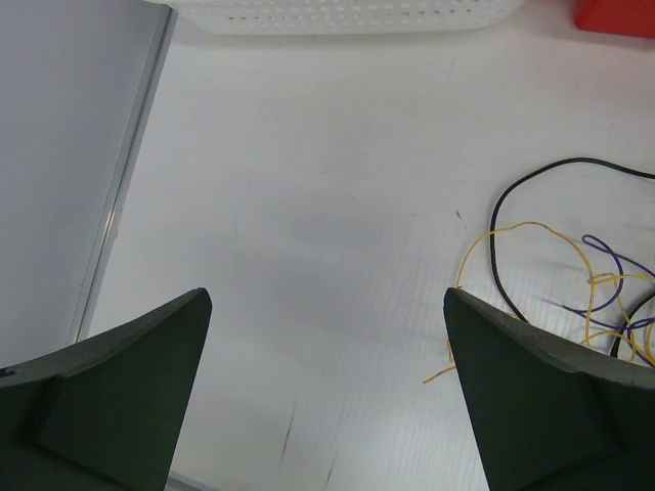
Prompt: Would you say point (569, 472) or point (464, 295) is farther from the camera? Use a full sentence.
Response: Seen from the camera, of point (569, 472) and point (464, 295) the further one is point (464, 295).

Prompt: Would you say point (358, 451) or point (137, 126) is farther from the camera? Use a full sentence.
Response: Seen from the camera, of point (358, 451) and point (137, 126) the further one is point (137, 126).

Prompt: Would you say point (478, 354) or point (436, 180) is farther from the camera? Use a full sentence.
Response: Seen from the camera, of point (478, 354) and point (436, 180) the further one is point (436, 180).

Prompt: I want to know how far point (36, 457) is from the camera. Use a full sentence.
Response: The distance from the camera to point (36, 457) is 0.066m.

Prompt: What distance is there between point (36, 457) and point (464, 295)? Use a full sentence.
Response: The real-world distance between point (36, 457) and point (464, 295) is approximately 0.117m.

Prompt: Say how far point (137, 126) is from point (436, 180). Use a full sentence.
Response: A string stretched from point (137, 126) to point (436, 180) would measure 0.313m.

